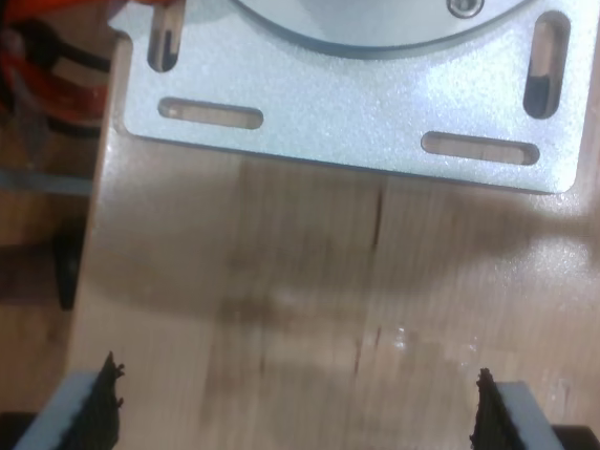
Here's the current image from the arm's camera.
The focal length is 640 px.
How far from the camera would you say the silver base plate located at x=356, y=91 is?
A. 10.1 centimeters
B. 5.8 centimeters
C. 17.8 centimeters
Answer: C.
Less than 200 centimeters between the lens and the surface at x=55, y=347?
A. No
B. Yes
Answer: B.
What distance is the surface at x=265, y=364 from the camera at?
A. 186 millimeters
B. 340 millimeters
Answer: A.
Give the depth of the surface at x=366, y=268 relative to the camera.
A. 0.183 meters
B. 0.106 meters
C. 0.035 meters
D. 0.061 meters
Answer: A.
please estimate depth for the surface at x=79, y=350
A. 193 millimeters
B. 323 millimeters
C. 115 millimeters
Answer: A.
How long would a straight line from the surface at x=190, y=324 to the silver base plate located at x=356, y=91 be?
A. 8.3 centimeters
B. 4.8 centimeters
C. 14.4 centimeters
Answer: A.
